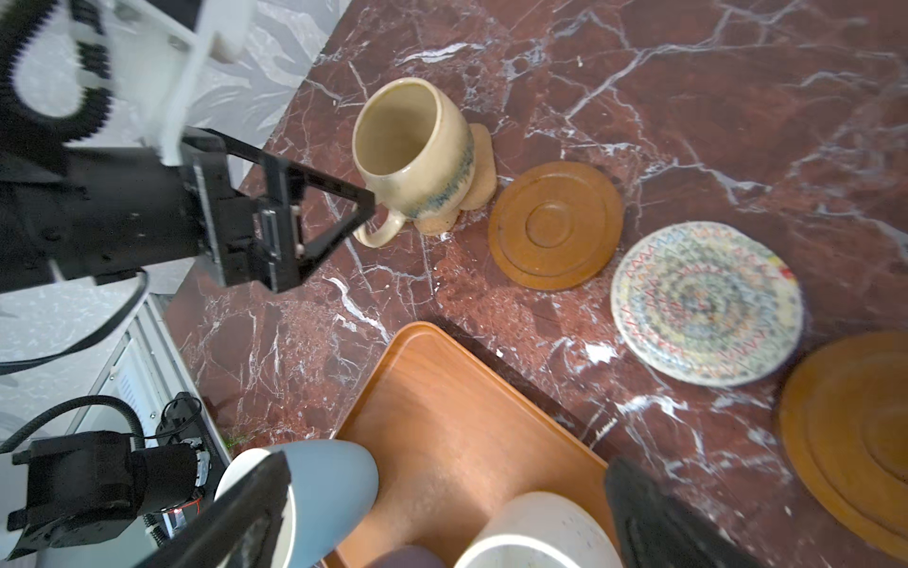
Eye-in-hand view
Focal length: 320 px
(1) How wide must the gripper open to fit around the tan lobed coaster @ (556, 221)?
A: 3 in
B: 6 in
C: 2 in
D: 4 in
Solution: D: 4 in
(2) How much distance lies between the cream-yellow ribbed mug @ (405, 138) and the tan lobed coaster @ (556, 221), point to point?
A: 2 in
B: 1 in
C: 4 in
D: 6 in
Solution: D: 6 in
